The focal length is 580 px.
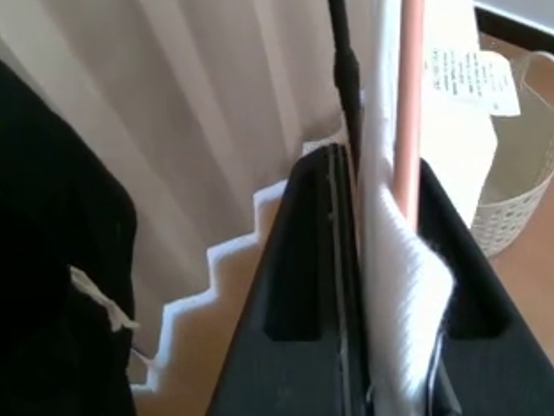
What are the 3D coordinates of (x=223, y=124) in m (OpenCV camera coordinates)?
(-0.104, -0.169, 1.156)

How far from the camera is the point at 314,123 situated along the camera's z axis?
4.597 ft

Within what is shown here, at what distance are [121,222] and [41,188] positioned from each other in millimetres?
231

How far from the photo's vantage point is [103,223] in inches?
26.24

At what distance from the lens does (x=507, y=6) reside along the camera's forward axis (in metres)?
1.50

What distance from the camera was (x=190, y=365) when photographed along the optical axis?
4.381 ft

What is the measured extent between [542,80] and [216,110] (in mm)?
670

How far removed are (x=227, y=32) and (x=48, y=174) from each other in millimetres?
547

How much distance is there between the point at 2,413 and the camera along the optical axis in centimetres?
39.6

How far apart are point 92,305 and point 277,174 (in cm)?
92.2

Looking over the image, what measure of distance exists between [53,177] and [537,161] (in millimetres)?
1003

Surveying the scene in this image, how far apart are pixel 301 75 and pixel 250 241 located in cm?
45.1

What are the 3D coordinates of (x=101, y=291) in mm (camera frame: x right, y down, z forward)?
(-167, 79, 566)

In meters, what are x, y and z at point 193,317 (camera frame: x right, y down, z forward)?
(-0.195, 0.257, 1.392)

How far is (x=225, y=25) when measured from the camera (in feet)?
3.26

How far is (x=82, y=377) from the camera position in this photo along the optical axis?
0.47 meters

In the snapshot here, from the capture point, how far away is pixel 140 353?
131.4 centimetres

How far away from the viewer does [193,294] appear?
56.22 inches
